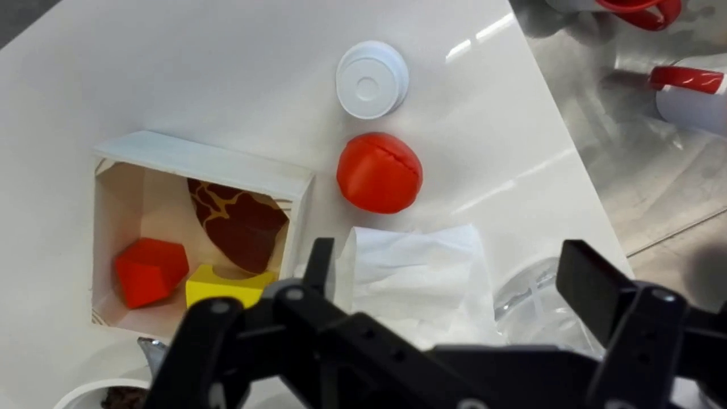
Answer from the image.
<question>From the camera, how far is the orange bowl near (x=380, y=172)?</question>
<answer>The orange bowl near (x=380, y=172) sits about 26.6cm away.</answer>
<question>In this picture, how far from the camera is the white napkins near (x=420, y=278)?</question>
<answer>27.9cm or so.</answer>
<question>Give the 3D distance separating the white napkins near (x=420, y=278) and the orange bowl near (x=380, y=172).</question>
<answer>roughly 7.6cm</answer>
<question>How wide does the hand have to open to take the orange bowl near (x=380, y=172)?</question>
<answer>5.7cm wide.</answer>
